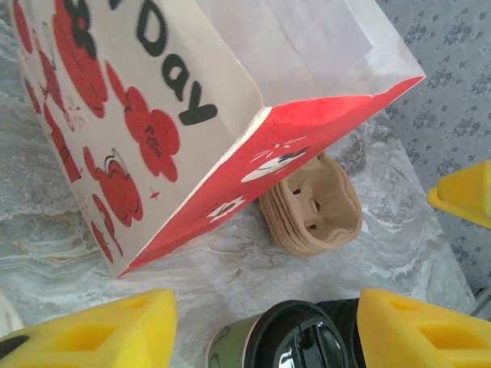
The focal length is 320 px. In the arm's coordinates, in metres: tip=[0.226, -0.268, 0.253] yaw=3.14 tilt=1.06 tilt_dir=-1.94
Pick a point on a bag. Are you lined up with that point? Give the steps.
Bag: pixel (179, 102)
Where the gripper would land if it went straight down: (117, 339)
Gap right in the image ≈ -0.035 m, ignoring height (the point only appears right of the landing spot because of the viewpoint)
Gap up in the image ≈ 0.062 m
Image right, in the arm's axes = (cos(yaw), sin(yaw)) = (cos(3.14), sin(3.14)) = (-1.000, 0.002)
Image up, in the arm's axes = (-sin(yaw), cos(yaw)) = (-0.002, -1.000)
Move = gap right × image right + gap up × image up = -0.035 × (-1.000, 0.002) + 0.062 × (-0.002, -1.000) = (0.035, -0.062) m
New position = tip + move = (0.226, -0.268) + (0.035, -0.062) = (0.261, -0.330) m
Distance to move = √(0.035² + (-0.062)²) = 0.071 m
Lined up (within 0.02 m)? 0.071 ≥ 0.02, so no
